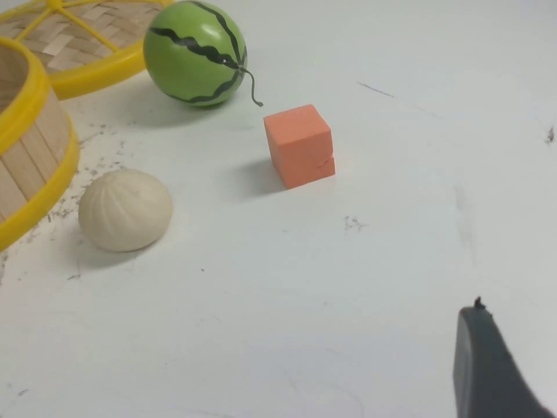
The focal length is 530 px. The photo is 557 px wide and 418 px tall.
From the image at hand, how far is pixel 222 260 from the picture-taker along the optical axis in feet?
1.008

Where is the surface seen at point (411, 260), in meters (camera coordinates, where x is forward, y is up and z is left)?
(0.283, -0.029, -0.073)

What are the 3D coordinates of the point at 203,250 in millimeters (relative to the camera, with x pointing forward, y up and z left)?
(315, -25, 44)

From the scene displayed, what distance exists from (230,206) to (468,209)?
0.148 metres

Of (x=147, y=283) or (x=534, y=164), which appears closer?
(x=147, y=283)

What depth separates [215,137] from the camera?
403 mm

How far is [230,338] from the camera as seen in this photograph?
0.873ft

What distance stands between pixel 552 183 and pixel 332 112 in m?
0.169

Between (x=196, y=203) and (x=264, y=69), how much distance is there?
0.585 feet

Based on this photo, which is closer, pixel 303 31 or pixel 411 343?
pixel 411 343

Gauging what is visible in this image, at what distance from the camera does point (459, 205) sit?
30.9cm

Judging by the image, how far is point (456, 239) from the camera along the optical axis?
29.0cm

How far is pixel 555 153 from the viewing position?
330 millimetres

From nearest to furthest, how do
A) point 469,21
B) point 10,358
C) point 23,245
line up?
point 10,358
point 23,245
point 469,21

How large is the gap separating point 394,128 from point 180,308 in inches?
7.86

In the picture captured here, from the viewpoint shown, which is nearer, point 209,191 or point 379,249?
point 379,249

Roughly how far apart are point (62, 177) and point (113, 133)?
0.217ft

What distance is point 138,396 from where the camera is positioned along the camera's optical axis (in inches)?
9.85

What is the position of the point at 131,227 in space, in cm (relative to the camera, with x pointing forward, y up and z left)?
(30.4, -1.1, 8.2)

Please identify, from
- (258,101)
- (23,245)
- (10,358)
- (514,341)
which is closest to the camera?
(514,341)

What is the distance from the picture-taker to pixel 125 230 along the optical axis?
0.304 m

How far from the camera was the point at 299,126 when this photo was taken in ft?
1.095

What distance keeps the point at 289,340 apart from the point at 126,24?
1.276 ft
